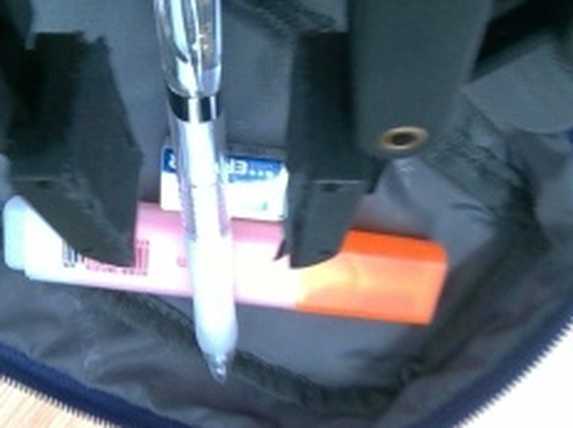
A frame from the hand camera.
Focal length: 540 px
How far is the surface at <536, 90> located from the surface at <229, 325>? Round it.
9 cm.
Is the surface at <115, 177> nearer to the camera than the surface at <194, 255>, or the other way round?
The surface at <115, 177>.
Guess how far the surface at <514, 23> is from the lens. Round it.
7 cm.
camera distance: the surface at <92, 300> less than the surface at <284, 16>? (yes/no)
No.
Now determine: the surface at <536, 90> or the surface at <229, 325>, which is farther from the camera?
The surface at <229, 325>.
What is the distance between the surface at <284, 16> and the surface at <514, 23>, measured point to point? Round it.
7 cm.
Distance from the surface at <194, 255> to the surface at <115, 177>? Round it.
4 cm.
